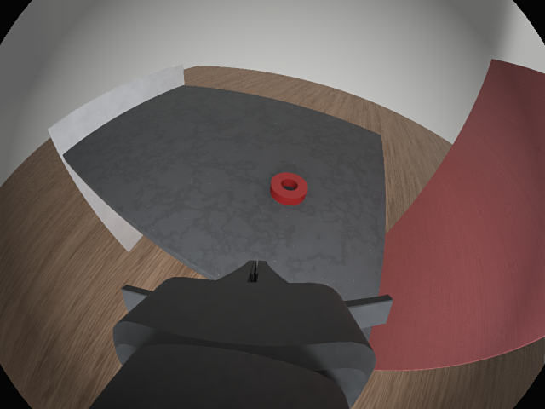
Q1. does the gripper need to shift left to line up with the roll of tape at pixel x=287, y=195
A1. no

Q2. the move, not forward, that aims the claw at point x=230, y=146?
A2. left 96 mm and up 162 mm

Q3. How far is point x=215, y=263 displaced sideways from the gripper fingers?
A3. left 73 mm

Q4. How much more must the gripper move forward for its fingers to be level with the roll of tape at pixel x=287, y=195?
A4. 224 mm

